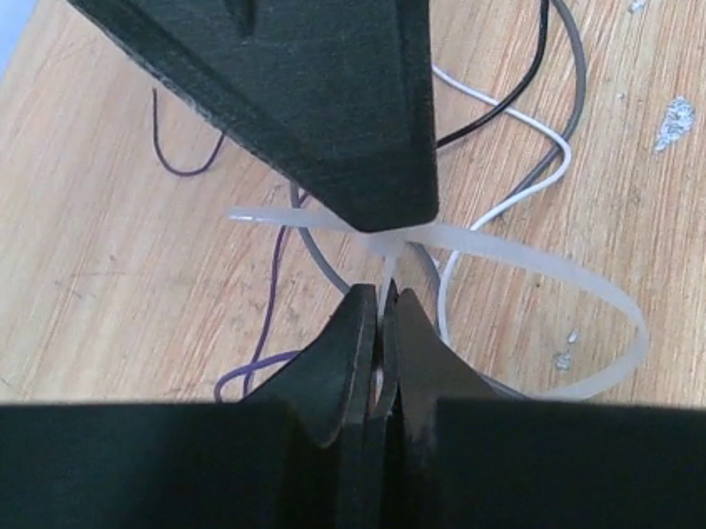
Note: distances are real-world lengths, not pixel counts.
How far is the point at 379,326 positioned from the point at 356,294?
20mm

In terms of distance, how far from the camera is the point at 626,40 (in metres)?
0.201

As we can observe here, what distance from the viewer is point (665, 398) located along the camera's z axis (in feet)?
0.536

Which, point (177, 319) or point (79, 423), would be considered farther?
point (177, 319)

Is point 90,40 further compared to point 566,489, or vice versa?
point 90,40

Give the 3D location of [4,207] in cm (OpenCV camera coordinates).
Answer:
(-23.6, -3.9, 44.6)

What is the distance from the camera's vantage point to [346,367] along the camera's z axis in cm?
9.5

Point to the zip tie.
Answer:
(583, 276)

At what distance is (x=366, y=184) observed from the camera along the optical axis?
0.090m

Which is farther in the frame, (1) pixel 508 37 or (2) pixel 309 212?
(2) pixel 309 212

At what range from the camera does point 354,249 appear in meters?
0.244

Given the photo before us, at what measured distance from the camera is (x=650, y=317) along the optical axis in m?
0.172

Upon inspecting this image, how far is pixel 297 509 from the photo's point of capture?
4.3cm

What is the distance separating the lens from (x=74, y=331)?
341 millimetres

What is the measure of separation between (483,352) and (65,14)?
45.5cm

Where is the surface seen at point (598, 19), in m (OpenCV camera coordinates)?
(0.082, -0.082, 0.210)

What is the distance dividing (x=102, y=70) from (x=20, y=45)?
16.2 centimetres

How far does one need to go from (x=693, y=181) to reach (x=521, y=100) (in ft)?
0.215
